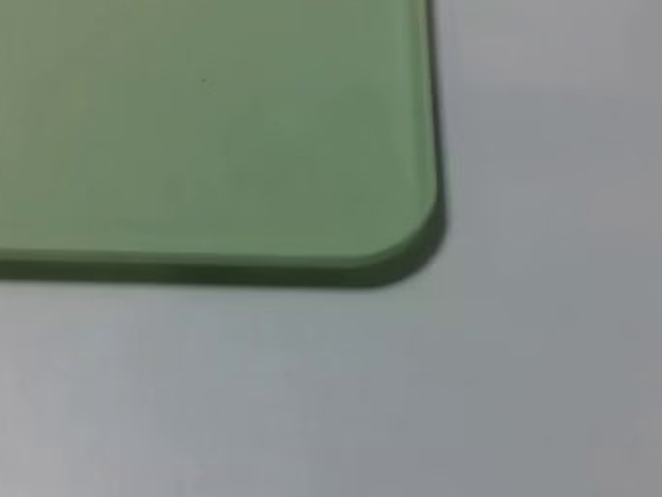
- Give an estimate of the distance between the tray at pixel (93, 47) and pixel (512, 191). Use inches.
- roughly 5.7 inches
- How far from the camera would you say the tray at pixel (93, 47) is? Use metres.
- Depth: 0.386 metres.
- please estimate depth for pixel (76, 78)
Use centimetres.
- Looks like 37.9 centimetres.
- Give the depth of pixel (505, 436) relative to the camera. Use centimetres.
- It's 33.2 centimetres away.
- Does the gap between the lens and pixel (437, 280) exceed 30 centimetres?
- yes
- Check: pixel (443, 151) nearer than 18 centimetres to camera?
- no
